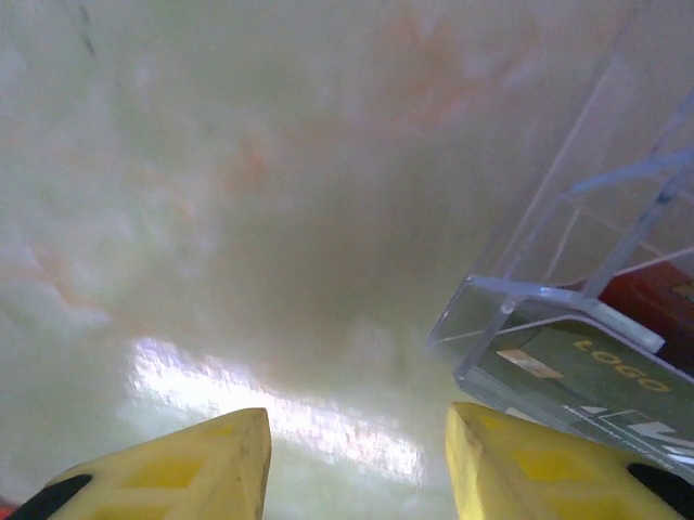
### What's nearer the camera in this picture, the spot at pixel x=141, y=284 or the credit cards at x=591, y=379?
the credit cards at x=591, y=379

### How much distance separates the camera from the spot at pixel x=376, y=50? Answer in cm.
10.0 centimetres

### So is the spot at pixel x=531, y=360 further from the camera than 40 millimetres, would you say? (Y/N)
Y

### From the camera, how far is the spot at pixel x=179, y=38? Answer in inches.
4.1 inches

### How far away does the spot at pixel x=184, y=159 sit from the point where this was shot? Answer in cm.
10.8 centimetres

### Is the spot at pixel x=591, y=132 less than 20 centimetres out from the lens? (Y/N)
Y

